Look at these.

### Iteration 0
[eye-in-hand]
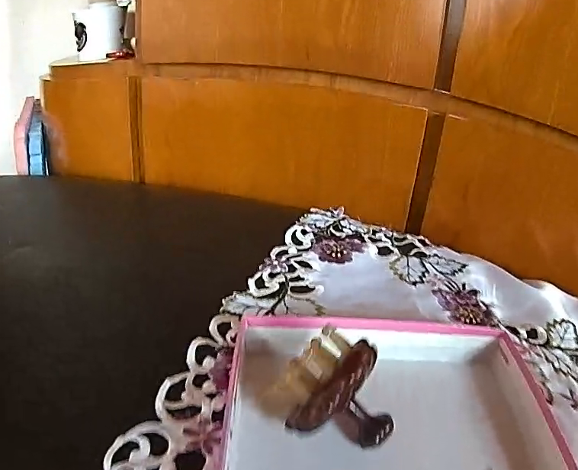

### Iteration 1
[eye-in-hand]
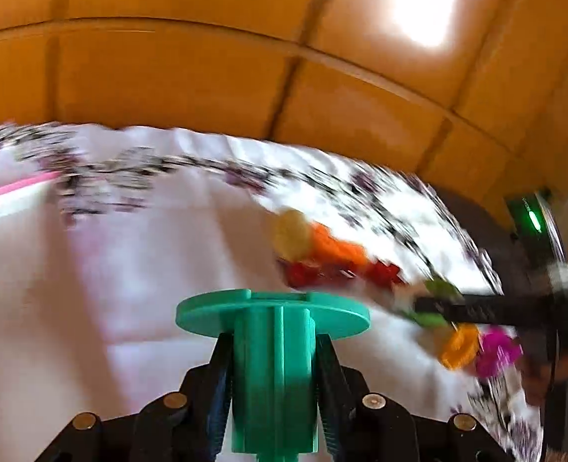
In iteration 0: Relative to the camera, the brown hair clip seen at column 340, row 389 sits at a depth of 221 mm.

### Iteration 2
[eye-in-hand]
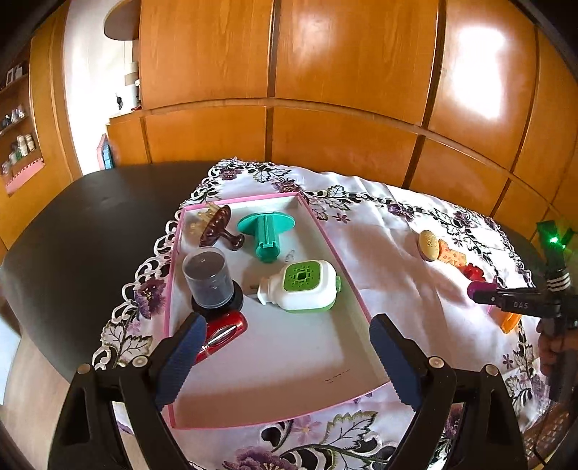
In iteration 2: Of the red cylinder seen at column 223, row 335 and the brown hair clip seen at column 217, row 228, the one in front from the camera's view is the red cylinder.

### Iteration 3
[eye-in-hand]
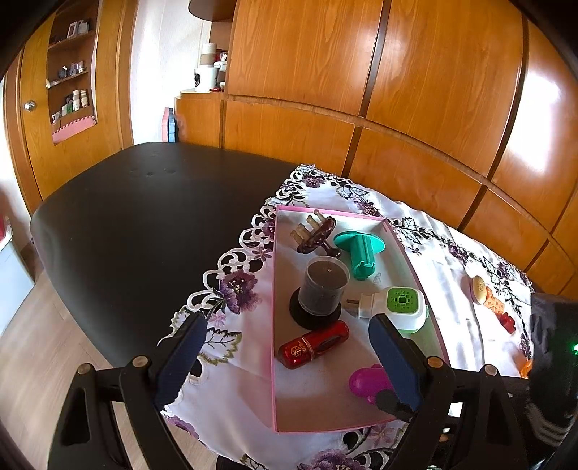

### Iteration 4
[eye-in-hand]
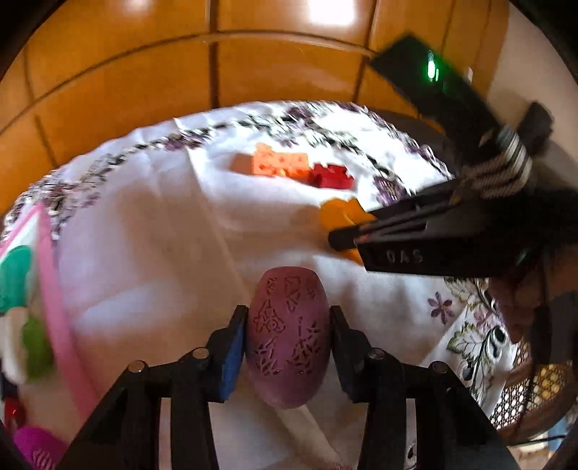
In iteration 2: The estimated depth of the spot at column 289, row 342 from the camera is 206 mm.
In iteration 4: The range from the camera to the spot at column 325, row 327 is 101 mm.
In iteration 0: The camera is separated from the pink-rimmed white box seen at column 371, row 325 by 307 mm.
